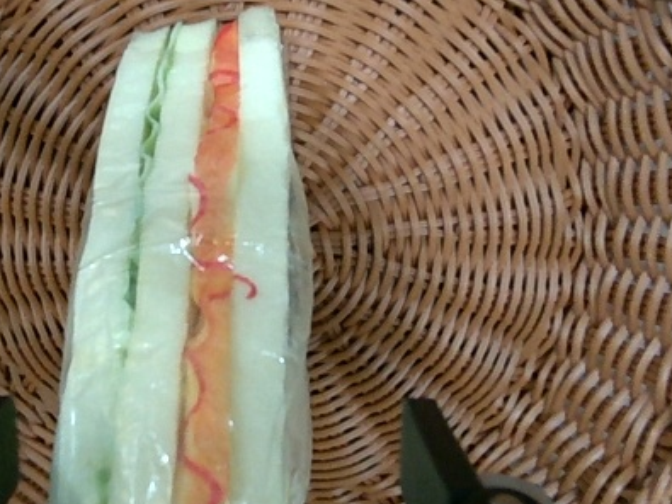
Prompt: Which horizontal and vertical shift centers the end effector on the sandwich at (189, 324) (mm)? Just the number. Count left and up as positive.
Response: [4, 28]

